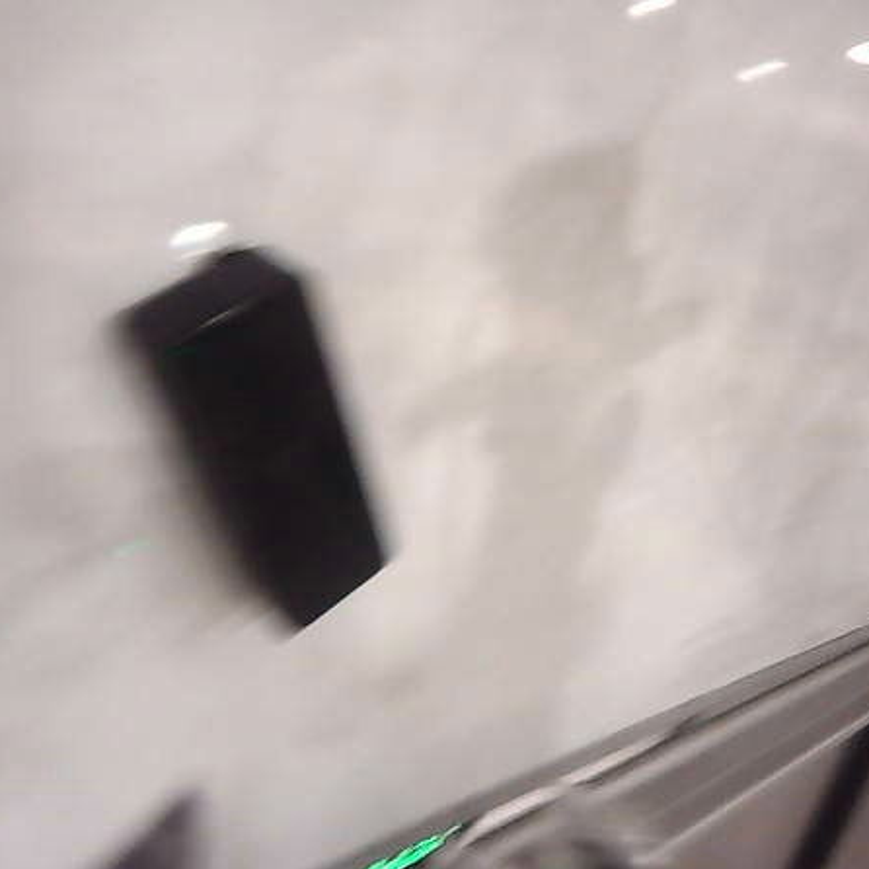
Bucketing x into two bins where bin 0 is the right half, which does the black eraser fall in, column 1 or column 0?
[A] column 1
[B] column 0
A
Counting everything to the gripper's left as seen by the camera, is the black eraser one of the things counted?
[A] no
[B] yes
B
